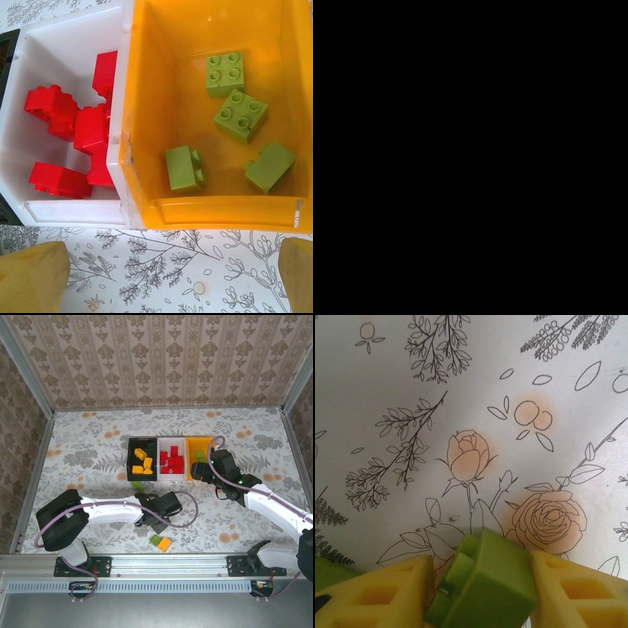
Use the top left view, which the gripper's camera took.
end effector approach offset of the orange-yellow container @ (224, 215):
0.075 meters
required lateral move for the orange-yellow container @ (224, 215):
right
